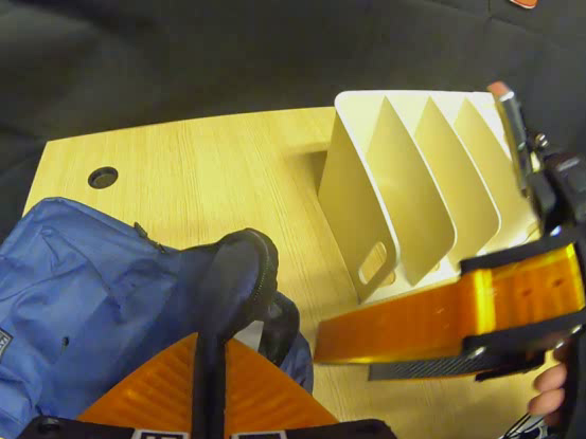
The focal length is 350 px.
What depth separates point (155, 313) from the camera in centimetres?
32.5

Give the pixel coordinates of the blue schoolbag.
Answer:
[55, 321]

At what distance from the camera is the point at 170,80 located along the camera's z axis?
20.46 inches

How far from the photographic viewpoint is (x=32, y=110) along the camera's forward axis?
457mm

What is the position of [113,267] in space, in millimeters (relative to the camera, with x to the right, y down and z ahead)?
(-197, 64, 338)

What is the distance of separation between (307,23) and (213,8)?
0.525ft

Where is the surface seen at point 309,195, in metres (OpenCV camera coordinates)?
(0.030, -0.046, 0.573)

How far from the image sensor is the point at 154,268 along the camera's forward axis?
360mm

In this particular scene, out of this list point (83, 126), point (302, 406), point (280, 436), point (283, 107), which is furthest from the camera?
point (283, 107)

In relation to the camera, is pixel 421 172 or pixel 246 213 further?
pixel 246 213

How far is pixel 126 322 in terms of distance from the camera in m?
0.310

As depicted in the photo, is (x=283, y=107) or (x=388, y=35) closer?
(x=388, y=35)

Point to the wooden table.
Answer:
(203, 172)

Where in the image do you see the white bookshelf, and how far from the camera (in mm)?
(415, 185), 449 mm

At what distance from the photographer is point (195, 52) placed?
18.80 inches

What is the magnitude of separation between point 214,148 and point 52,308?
17.31 inches

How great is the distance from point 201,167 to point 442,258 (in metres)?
0.430

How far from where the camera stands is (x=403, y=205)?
489 mm

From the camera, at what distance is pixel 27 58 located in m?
0.355

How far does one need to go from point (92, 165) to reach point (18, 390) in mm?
490
